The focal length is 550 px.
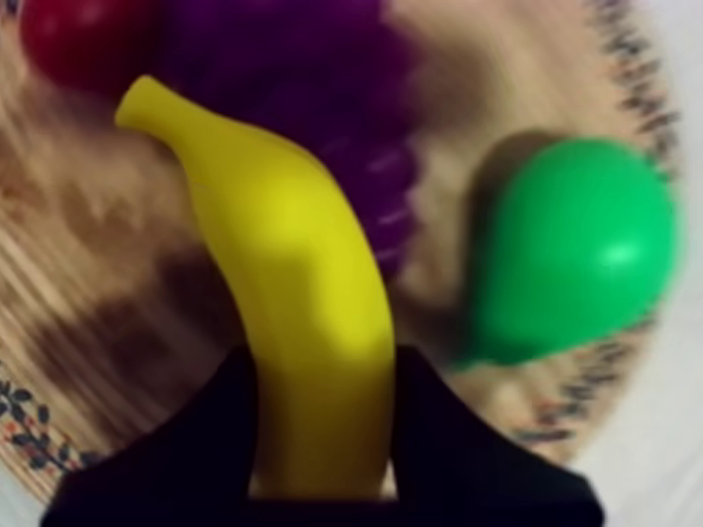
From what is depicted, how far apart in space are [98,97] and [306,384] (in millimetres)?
119

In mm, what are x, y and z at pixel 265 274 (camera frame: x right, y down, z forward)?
(-19, 2, 119)

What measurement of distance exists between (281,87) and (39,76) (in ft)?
0.31

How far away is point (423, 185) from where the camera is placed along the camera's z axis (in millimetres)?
185

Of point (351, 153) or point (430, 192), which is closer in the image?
point (351, 153)

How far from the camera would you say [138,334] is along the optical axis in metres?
0.17

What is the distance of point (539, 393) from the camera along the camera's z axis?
0.19m

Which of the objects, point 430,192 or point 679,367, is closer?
point 430,192

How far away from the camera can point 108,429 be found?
16.9 centimetres

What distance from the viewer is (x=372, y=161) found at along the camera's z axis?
142 millimetres

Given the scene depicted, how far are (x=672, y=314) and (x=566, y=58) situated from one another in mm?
120

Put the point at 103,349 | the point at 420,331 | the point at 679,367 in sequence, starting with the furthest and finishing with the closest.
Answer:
the point at 679,367
the point at 420,331
the point at 103,349

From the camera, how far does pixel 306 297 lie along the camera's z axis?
0.12 meters

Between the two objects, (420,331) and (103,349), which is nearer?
(103,349)

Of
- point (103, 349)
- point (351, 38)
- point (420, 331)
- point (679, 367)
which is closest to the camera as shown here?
point (351, 38)

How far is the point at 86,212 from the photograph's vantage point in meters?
0.17

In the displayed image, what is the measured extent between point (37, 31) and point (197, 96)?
0.06m

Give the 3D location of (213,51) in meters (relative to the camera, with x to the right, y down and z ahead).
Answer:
(-0.036, -0.056, 0.132)

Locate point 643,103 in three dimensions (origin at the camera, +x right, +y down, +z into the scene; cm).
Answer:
(11.7, -6.5, 19.0)

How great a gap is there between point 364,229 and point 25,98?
0.406 ft

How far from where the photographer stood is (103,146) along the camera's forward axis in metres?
0.17

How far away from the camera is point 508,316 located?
162 mm
